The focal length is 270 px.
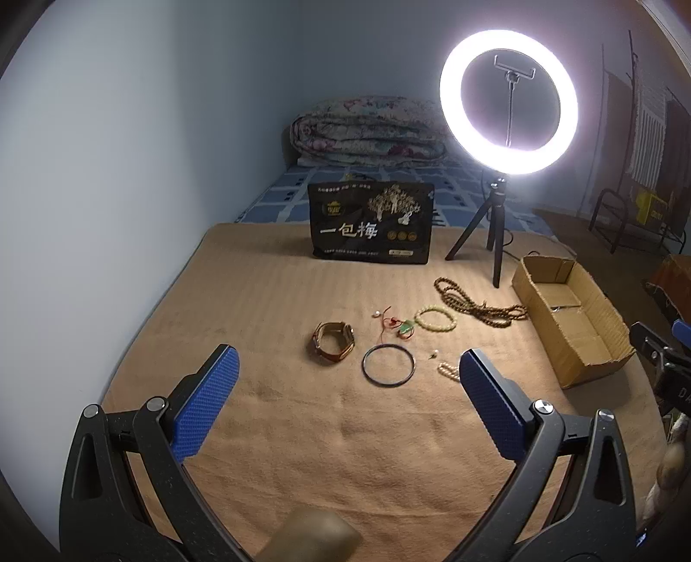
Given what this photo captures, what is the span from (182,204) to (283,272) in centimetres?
29.1

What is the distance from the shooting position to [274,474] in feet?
0.73

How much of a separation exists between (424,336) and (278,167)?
0.96 meters

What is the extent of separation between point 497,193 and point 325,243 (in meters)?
0.35

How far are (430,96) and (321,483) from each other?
161.9 cm

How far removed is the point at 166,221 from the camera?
459mm

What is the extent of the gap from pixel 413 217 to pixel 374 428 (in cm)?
37.0

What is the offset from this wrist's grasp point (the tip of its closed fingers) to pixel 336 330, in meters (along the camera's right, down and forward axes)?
(-0.015, 0.052, 0.260)

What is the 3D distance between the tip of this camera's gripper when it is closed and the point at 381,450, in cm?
20.3

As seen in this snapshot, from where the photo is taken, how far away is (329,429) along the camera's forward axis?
27.0cm

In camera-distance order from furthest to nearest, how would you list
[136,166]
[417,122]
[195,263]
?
[417,122] > [195,263] > [136,166]

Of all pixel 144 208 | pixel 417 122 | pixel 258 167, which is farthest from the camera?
pixel 417 122

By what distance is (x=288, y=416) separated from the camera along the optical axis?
28.2cm

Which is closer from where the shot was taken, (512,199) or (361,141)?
(512,199)

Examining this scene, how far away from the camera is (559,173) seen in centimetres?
142.4

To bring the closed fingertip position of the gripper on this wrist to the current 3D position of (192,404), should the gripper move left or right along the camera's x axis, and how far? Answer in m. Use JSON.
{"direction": "left", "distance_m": 0.050}

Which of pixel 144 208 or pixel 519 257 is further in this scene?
pixel 519 257

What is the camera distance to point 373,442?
25.5cm

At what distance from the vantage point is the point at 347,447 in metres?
0.25

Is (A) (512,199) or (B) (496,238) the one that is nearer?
(B) (496,238)

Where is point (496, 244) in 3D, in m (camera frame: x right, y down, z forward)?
(0.288, -0.055, 0.453)

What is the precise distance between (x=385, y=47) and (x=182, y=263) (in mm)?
1431

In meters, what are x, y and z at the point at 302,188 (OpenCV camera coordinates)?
(-0.162, -0.310, 0.935)

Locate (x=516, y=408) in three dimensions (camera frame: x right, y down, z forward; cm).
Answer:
(5.4, 4.3, 6.3)

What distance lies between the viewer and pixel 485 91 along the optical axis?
318mm

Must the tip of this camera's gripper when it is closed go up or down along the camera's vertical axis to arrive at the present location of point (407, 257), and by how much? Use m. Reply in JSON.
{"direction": "up", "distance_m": 0.066}

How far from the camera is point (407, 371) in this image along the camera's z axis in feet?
1.09
